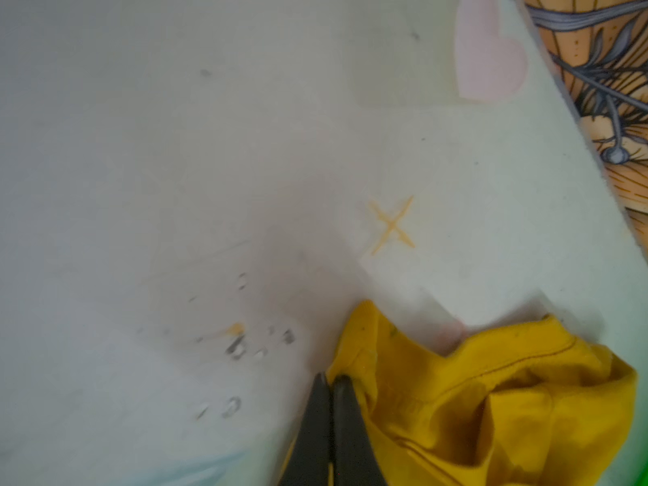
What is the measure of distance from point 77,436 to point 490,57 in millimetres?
219

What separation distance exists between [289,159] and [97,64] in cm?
6.2

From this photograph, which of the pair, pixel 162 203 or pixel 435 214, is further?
pixel 435 214

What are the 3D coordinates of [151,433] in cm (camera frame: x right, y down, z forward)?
(-6.0, 6.2, 9.9)

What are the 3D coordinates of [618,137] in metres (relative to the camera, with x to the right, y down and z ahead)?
(0.201, -0.067, 0.177)

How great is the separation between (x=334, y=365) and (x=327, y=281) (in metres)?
0.031

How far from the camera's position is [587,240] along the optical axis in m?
0.168

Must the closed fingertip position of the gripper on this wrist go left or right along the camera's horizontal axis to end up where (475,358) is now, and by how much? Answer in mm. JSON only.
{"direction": "right", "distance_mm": 75}

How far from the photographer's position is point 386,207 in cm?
11.9

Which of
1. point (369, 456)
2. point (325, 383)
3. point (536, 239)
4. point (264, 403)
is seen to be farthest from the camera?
point (536, 239)

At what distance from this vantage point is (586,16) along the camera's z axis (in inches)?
5.67

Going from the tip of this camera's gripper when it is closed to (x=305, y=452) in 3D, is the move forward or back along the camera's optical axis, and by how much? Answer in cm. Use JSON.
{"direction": "back", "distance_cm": 3.2}

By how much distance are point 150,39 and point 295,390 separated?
127 mm

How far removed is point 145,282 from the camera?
3.66 inches

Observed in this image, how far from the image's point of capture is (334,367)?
10.9 centimetres

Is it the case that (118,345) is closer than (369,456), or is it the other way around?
(369,456)

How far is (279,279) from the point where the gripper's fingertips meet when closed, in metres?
0.041

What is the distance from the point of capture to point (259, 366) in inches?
4.27

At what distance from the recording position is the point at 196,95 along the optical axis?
92 millimetres

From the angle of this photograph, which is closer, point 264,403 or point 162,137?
point 162,137

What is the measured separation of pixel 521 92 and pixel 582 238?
0.317 feet

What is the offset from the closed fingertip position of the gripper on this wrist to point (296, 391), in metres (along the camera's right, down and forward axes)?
(-0.013, 0.009, 0.019)

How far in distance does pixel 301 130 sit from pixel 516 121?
117 mm

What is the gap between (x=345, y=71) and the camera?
0.350 feet

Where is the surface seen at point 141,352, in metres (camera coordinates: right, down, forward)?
(-0.061, 0.034, 0.095)

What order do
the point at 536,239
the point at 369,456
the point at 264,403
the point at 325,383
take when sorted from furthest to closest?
the point at 536,239
the point at 264,403
the point at 325,383
the point at 369,456

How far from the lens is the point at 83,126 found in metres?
0.083
